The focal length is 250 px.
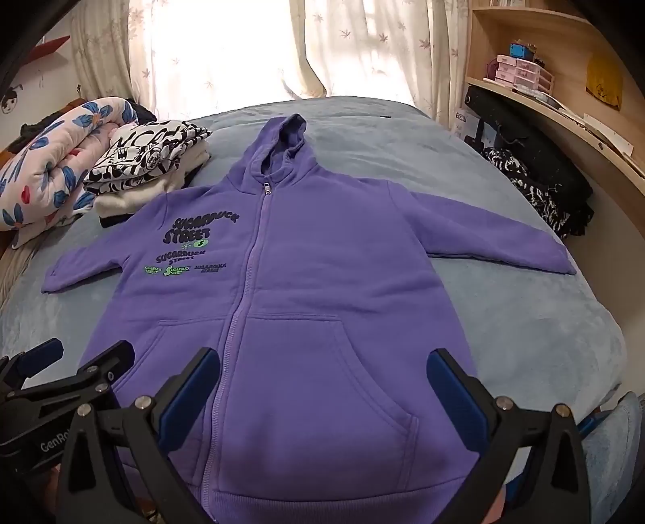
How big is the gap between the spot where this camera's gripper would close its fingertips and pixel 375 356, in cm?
11.7

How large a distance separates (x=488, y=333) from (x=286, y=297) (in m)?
0.246

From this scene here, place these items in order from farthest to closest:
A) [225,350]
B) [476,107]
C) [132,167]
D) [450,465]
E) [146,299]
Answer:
[476,107], [132,167], [146,299], [225,350], [450,465]

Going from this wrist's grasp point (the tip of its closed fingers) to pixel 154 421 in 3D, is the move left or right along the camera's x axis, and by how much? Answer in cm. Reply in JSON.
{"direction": "left", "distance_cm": 5.5}

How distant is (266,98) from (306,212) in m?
1.079

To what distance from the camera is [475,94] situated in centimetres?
74.2

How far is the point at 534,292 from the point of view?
27.0cm

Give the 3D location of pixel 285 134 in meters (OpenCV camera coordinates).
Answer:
(-0.098, -0.372, 0.560)

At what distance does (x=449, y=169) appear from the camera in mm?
520

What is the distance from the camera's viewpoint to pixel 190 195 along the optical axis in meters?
0.444

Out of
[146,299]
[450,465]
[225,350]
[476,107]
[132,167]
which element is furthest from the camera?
[476,107]

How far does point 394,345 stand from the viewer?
0.765 ft

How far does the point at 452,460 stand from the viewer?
139mm

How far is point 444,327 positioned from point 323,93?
4.206 feet

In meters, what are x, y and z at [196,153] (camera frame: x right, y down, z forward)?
(-0.326, -0.319, 0.519)

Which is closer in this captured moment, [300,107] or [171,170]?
[171,170]

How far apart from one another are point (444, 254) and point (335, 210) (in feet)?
0.615

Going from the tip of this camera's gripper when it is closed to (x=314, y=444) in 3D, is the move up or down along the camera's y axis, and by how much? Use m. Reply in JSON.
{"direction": "down", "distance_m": 0.098}

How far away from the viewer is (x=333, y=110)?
2.760ft

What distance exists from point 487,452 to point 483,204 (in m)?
0.520

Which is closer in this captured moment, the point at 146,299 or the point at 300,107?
the point at 146,299

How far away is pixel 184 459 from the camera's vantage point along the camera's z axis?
145mm

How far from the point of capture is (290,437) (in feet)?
0.555

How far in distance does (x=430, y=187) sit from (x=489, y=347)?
363mm

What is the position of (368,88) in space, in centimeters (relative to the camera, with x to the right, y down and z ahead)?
(24.0, -99.4, 100.7)

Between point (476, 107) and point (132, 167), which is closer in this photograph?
point (132, 167)

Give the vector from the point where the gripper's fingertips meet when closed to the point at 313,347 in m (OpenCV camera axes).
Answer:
(-0.011, 0.033, 0.107)
